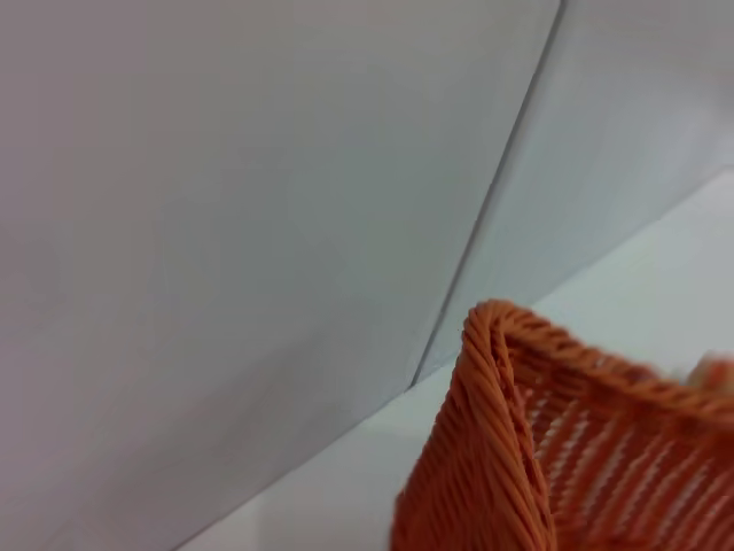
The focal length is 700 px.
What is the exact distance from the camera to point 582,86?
33.0cm

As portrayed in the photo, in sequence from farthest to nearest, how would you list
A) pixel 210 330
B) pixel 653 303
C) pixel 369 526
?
1. pixel 653 303
2. pixel 369 526
3. pixel 210 330

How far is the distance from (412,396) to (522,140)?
0.586 feet

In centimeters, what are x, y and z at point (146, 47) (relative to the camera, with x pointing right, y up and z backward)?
(-5.0, 5.4, -16.4)

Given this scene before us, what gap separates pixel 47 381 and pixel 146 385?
0.038 meters

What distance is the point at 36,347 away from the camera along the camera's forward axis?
197mm

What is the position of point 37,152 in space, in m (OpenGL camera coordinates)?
(-0.073, 0.029, -0.161)

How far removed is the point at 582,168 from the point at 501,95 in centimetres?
13.6

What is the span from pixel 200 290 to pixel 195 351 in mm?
30

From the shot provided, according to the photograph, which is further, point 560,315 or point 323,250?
point 560,315

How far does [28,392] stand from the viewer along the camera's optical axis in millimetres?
206

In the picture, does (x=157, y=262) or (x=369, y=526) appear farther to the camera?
(x=369, y=526)

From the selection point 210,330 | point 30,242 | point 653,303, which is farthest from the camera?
point 653,303

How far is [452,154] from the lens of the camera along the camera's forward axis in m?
0.288

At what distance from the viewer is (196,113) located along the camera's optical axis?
18.5 cm

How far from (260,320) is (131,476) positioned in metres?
0.078

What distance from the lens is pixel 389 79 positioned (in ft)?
0.748

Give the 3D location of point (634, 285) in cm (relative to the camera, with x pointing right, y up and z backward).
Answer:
(20.7, -0.5, -53.0)

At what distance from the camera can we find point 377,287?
12.50 inches

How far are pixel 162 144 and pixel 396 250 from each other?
0.143m

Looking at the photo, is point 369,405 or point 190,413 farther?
point 369,405

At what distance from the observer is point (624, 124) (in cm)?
40.2

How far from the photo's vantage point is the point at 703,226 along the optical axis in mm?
596
